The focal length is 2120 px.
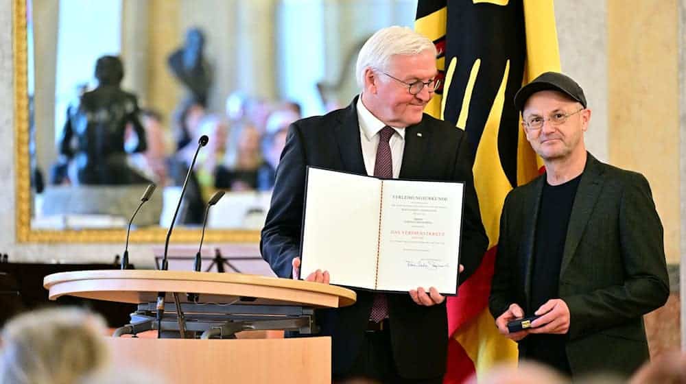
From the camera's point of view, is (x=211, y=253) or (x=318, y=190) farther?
(x=211, y=253)

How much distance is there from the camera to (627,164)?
40.9 feet

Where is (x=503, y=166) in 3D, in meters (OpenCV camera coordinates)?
(0.66, -0.10, 8.66)

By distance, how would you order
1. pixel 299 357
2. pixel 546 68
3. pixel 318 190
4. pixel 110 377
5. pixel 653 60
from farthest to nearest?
pixel 653 60
pixel 546 68
pixel 318 190
pixel 299 357
pixel 110 377

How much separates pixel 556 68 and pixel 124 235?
19.6 feet

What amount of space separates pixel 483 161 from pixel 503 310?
123 cm

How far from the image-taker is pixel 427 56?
300 inches

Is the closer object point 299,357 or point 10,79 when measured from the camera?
point 299,357

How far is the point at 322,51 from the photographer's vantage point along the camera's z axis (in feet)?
46.5

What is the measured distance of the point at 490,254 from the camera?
28.2 feet

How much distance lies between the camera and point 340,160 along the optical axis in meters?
7.56

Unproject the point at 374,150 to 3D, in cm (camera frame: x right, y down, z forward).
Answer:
(11, -15, 761)

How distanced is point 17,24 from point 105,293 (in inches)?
326

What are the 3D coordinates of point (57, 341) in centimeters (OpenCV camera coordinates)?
(-41, 21, 304)

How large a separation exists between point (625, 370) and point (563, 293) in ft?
1.13

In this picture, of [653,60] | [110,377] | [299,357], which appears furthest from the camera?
[653,60]

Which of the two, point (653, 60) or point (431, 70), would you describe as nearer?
point (431, 70)

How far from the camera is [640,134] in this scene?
1259 centimetres

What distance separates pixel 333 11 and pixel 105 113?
1682mm

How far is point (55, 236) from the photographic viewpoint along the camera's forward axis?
14.3 metres

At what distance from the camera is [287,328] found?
6.31m

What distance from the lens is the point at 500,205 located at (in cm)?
855

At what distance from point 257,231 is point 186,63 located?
1233 millimetres
